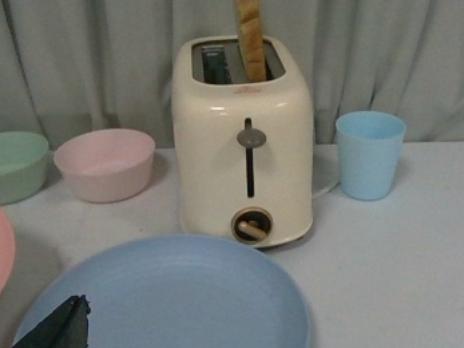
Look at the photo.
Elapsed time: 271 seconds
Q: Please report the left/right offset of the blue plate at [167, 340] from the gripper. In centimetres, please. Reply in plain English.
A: The left-right offset of the blue plate at [167, 340] with respect to the end effector is 7 centimetres to the left.
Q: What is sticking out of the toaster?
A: A slice of bread is sticking out of the toaster.
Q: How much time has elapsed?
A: 271 seconds
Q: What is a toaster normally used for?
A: It is normally used for browning slices of bread with heat.
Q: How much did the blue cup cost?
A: I can't tell the blue cup's price from the photo.
